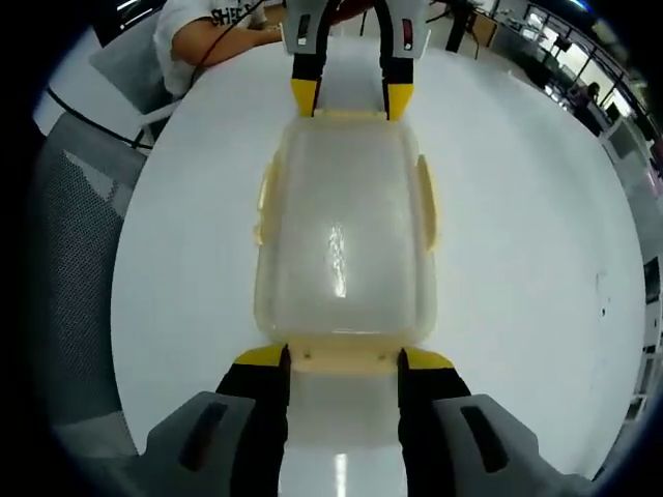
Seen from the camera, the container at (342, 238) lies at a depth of 0.139m.
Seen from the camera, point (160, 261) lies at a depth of 0.138m.
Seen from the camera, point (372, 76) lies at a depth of 0.199m.
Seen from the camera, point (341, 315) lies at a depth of 0.126m.
